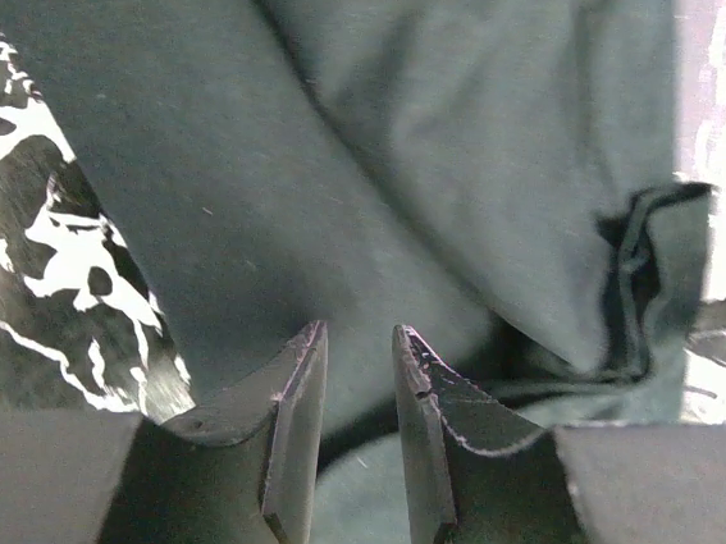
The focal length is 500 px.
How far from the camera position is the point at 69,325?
12.7 cm

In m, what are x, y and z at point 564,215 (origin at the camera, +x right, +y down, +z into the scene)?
(0.080, -0.022, 0.198)

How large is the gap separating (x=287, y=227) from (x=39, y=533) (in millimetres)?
127

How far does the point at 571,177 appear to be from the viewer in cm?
20.3

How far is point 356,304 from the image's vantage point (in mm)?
173

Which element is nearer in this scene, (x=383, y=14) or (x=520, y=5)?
(x=383, y=14)

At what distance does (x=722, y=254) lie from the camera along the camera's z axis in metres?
0.33

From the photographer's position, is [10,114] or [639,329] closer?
[10,114]

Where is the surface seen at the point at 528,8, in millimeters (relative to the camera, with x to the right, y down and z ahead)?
(57, -91, 171)

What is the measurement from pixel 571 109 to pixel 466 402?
15.6 centimetres

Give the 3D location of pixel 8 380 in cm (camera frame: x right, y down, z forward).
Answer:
(-8.8, 2.7, 12.3)

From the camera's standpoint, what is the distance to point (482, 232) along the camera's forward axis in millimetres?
172

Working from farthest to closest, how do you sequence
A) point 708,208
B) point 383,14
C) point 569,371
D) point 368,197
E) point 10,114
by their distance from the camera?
point 708,208 → point 569,371 → point 368,197 → point 383,14 → point 10,114

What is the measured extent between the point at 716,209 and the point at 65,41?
349mm

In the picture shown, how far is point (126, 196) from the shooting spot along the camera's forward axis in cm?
12.6

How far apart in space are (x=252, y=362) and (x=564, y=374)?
0.407 ft

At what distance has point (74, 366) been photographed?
0.13m

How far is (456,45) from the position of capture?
15.6cm

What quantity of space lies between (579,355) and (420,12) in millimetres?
137

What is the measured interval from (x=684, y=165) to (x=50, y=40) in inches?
11.62

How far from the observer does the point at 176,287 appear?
139mm

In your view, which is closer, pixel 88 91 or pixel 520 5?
pixel 88 91

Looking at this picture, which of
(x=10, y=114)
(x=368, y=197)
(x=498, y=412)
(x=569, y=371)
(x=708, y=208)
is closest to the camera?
(x=498, y=412)
